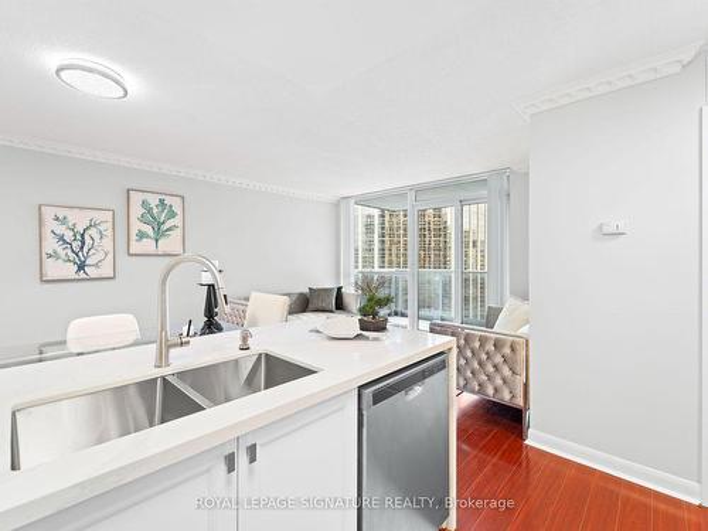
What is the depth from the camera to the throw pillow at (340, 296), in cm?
531.6
